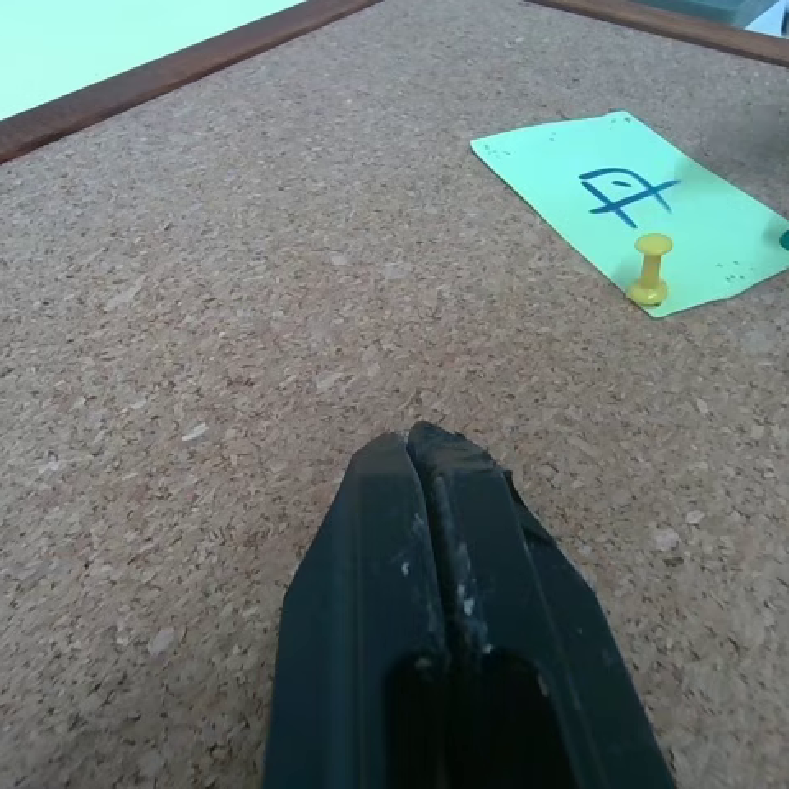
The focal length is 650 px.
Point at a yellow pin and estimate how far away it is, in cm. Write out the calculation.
Position in the image: (648, 291)
Endpoints: (645, 304), (652, 234)
Size in pixels = √((652 − 645)² + (304 − 234)²) = 70 px
True size ≈ 1.4 cm
Depth = focal length × true size ÷ size in pixels = 650 × 1.4 ÷ 70 = 13.0 cm
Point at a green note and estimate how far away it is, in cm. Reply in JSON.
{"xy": [605, 179], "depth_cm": 16.6}
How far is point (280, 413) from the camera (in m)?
0.114
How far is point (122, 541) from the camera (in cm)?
9.7
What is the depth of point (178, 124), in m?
0.185
